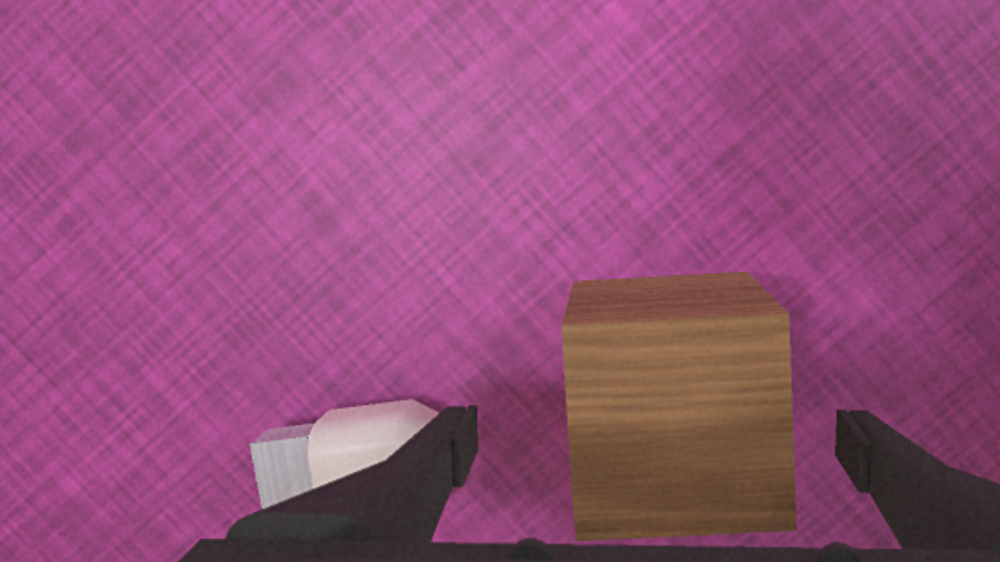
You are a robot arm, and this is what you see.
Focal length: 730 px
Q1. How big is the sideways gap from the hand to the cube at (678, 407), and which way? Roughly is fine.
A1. 3 mm right

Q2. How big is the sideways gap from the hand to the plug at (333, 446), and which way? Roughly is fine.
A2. 63 mm left

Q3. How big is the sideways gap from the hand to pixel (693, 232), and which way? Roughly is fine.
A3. 9 mm right

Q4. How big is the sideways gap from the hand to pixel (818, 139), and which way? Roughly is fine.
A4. 35 mm right

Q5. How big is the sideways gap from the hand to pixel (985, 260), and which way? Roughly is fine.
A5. 70 mm right

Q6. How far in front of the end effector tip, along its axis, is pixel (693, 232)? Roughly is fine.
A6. 20 mm

